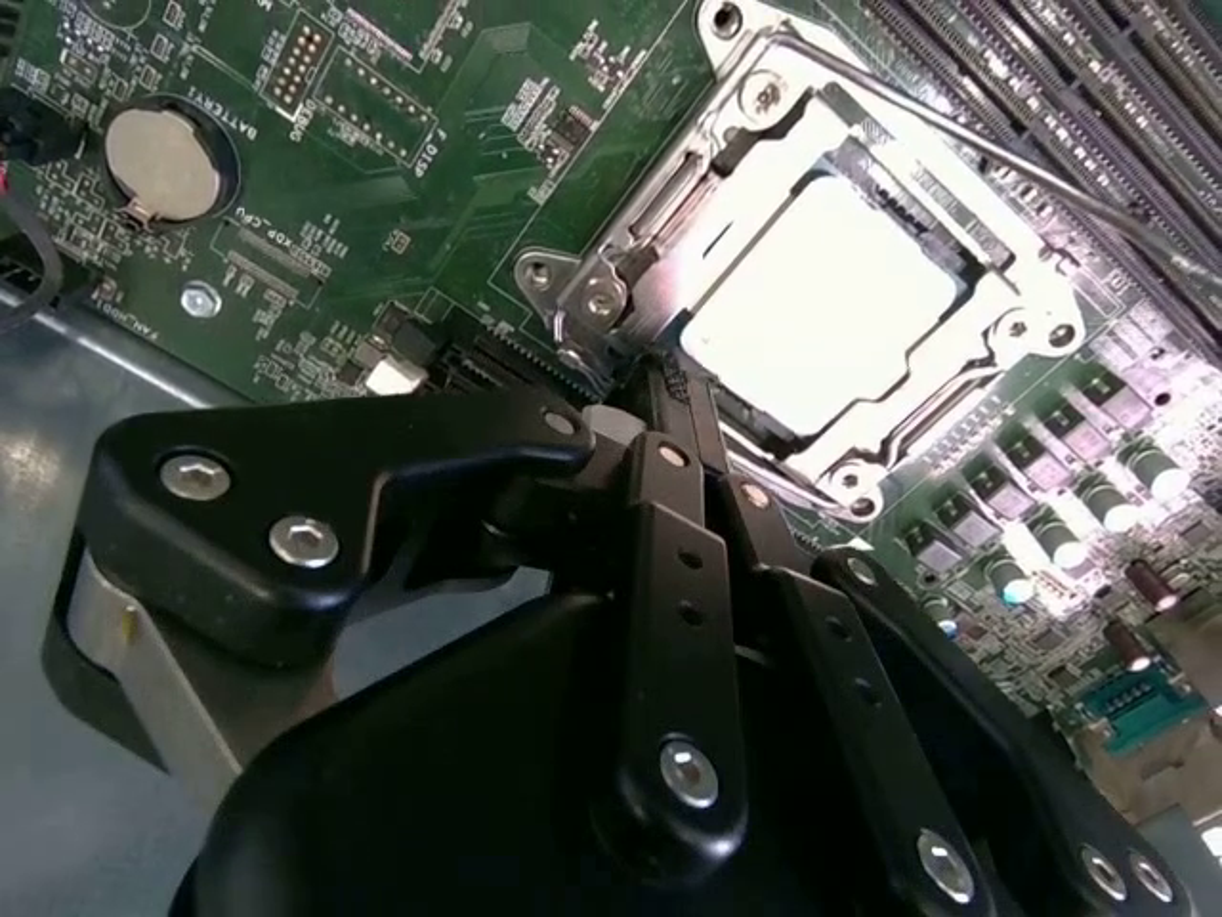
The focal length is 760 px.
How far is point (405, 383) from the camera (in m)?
0.146
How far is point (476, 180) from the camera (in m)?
0.143
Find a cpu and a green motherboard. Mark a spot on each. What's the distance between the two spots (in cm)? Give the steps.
Cpu: at (823, 314), depth ≈ 14.8 cm
Green motherboard: at (382, 174), depth ≈ 14.3 cm
Gap in the image plane ≈ 8.9 cm
Depth gap = 14.8 - 14.3 = 0.5 cm
Distance = sqrt(gap in the image plane^2 + depth gap^2) = sqrt(8.9^2 + 0.5^2) = 8.9 cm
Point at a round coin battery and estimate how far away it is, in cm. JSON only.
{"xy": [161, 161], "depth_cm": 13.5}
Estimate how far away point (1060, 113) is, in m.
0.133
